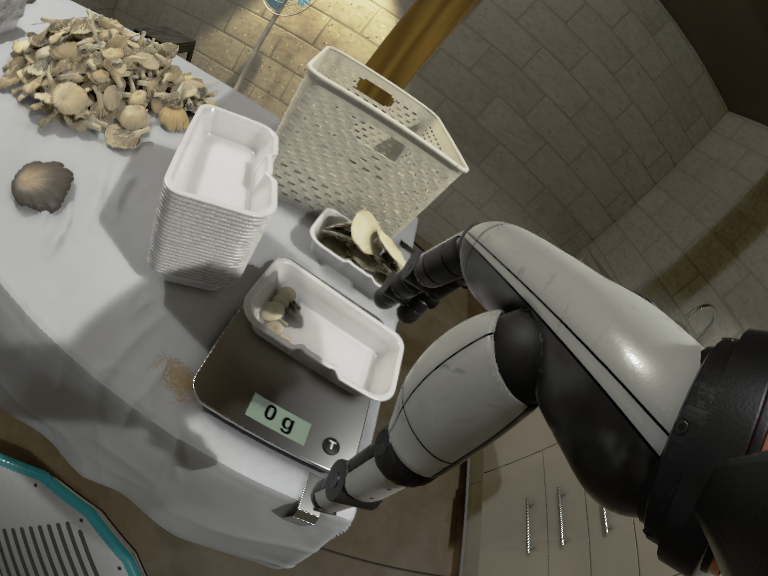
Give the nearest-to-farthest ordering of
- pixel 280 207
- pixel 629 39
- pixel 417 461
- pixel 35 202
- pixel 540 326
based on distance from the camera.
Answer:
pixel 540 326
pixel 417 461
pixel 35 202
pixel 280 207
pixel 629 39

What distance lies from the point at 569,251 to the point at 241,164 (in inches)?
100.34

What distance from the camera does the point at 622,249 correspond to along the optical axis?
193.6 centimetres

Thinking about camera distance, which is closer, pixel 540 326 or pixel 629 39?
pixel 540 326

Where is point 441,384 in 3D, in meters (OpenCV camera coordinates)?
(0.018, 0.031, 0.105)

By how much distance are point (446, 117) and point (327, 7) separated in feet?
3.471

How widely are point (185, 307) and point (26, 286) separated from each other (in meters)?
0.174

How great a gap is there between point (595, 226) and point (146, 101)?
2.636 meters

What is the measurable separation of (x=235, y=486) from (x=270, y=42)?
2.453m

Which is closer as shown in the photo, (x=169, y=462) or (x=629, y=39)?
(x=169, y=462)

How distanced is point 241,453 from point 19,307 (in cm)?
25.1

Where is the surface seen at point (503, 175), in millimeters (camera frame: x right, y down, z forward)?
(798, -751, 2119)

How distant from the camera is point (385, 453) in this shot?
125 millimetres

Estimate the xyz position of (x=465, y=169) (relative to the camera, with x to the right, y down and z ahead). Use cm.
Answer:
(11.9, -17.4, 47.4)

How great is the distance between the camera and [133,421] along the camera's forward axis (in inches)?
8.74

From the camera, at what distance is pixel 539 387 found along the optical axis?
3.45 inches

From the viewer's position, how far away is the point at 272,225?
1.511 ft

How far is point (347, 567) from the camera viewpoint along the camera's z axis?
829 millimetres

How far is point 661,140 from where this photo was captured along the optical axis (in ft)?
5.492

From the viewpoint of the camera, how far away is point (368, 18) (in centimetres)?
164.2

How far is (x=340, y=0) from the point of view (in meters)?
1.583

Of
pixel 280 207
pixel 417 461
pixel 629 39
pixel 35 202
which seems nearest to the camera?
pixel 417 461

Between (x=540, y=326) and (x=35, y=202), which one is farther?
(x=35, y=202)
